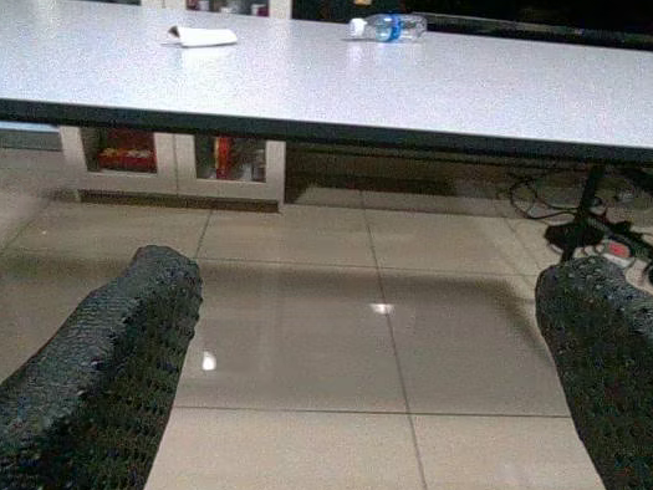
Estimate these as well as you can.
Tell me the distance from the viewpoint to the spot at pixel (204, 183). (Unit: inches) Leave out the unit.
63.2
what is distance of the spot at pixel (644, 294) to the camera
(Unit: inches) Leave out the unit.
3.1
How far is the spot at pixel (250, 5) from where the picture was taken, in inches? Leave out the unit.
56.3
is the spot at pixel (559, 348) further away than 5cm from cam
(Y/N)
Y
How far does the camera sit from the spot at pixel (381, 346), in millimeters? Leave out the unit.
1192
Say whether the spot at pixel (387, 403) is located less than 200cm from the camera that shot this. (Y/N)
Y
